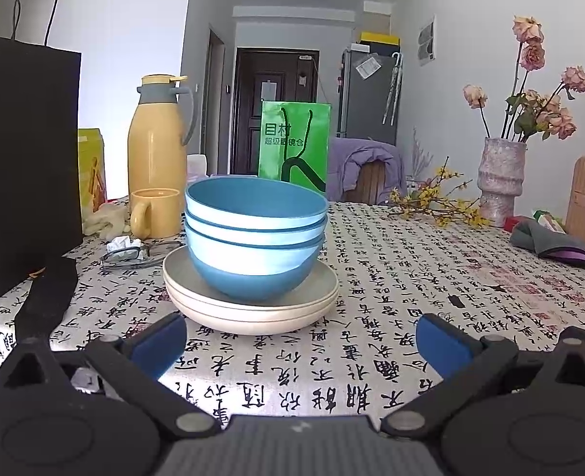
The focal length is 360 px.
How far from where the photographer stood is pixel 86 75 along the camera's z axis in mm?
2739

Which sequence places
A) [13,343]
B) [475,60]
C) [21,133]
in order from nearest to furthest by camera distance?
[13,343] → [21,133] → [475,60]

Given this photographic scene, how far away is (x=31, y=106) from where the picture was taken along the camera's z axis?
0.38m

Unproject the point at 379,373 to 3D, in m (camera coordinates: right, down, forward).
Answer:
(0.076, 0.120, 0.297)

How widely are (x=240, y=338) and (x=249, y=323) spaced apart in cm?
3.5

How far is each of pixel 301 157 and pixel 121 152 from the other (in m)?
2.66

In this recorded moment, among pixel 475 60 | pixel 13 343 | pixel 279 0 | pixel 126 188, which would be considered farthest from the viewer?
pixel 279 0

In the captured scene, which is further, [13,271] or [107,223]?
[107,223]

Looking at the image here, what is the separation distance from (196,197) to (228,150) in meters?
4.79

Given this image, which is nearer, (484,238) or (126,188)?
(484,238)

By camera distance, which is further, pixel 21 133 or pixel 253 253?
pixel 21 133

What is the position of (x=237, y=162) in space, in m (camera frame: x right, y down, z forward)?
(-0.808, -1.094, 5.172)

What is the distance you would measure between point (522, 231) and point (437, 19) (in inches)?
85.94

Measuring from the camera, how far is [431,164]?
2382 millimetres

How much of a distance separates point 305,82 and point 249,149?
4.205 feet

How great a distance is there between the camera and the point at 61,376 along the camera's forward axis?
0.07 meters

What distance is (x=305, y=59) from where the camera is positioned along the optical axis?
4786mm

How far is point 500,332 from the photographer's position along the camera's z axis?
361 millimetres

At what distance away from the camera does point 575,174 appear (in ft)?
2.42

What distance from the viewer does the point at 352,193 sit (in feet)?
5.08

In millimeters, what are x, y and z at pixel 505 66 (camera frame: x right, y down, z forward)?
(1001, -802, 1351)

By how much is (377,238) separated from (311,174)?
0.27m

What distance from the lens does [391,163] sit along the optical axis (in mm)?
1500
